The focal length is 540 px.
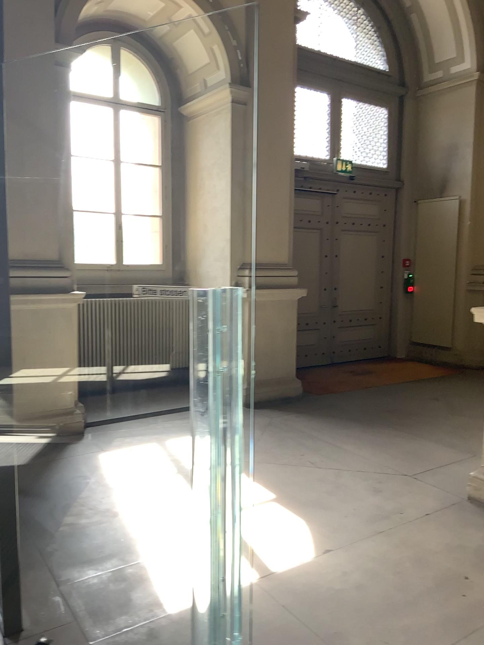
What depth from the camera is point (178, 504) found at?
139 inches

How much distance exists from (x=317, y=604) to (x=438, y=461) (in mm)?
2211

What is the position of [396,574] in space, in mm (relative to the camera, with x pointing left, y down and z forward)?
(-796, 1333, 2762)

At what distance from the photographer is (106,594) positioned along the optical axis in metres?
2.57

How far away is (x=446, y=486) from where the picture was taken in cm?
387

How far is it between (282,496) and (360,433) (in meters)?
1.57

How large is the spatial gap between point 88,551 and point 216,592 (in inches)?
63.9

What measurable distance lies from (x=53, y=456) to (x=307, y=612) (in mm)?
2586

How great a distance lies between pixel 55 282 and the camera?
470 cm

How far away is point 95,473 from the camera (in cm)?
394

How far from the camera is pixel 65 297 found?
4.77 metres

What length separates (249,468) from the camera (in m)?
4.12

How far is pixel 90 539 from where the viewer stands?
3.08m

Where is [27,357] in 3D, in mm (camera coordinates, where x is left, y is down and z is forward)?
(1872, 372, 4715)

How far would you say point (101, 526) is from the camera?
3217mm

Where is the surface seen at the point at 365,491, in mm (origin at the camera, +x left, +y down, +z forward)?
(-872, 1233, 3764)
